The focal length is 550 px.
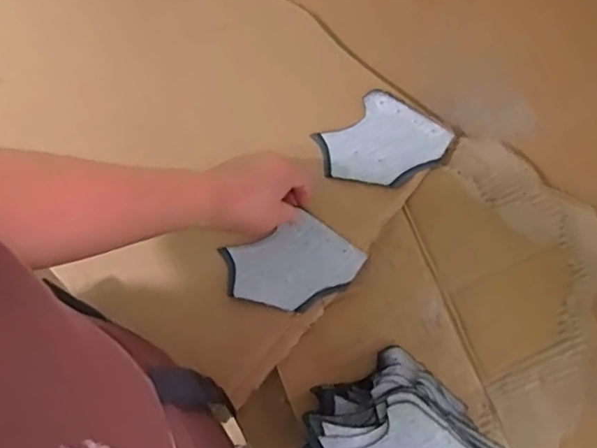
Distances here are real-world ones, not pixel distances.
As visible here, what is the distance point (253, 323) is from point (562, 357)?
310 mm

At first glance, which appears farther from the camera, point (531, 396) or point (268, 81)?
point (268, 81)

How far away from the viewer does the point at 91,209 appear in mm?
436

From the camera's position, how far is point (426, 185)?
0.570 meters

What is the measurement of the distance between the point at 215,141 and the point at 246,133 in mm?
39

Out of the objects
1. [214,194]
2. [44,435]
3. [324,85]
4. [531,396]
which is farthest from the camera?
[324,85]

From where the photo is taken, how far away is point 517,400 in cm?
54.0

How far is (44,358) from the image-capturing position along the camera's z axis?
240 millimetres

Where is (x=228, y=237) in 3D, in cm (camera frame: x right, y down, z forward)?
(-6.9, 1.3, 58.2)

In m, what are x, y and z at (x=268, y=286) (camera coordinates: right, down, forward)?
(-0.027, 0.061, 0.567)

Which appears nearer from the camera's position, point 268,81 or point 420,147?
point 420,147

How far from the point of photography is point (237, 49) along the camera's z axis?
0.666 m

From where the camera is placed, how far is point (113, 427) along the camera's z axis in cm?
25.3

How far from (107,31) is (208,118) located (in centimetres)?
14.7

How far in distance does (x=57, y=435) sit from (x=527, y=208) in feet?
1.542

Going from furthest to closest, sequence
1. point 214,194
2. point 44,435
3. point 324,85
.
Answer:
point 324,85 → point 214,194 → point 44,435

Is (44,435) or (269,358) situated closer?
(44,435)

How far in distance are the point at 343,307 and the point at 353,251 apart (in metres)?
0.056

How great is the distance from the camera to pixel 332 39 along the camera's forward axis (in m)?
0.657

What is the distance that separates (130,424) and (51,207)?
0.217m

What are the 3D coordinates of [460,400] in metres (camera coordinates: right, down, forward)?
(0.161, 0.174, 0.544)

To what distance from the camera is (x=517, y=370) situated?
54.2cm

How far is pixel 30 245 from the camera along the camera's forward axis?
41.5 centimetres
